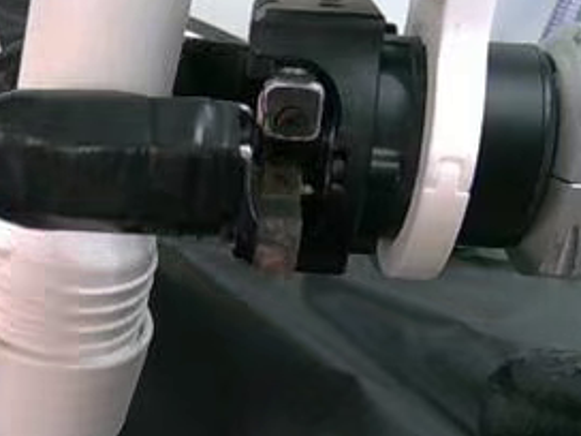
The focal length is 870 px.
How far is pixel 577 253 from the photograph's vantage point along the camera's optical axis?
19.8 cm

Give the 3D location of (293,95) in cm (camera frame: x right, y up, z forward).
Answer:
(0.0, 2.3, 17.5)

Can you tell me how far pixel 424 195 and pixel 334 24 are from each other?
0.039 m

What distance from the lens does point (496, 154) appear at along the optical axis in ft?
0.615

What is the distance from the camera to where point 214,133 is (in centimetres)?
16.0

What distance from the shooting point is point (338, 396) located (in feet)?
0.841

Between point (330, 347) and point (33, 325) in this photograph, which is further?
point (330, 347)

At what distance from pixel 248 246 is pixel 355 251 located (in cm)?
3.1

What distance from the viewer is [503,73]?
7.47 inches

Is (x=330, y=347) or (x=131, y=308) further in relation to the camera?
(x=330, y=347)

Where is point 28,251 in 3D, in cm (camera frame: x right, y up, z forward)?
(-5.4, -0.7, 17.6)

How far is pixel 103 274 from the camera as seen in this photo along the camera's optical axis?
179 mm

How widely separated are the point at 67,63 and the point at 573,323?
267 millimetres

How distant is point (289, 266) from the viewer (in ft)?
0.602

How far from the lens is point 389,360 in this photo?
0.289 meters

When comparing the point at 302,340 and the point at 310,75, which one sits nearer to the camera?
the point at 310,75

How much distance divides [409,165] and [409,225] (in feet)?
0.041

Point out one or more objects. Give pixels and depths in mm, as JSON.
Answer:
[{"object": "corner socket", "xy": [52, 379], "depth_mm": 184}]
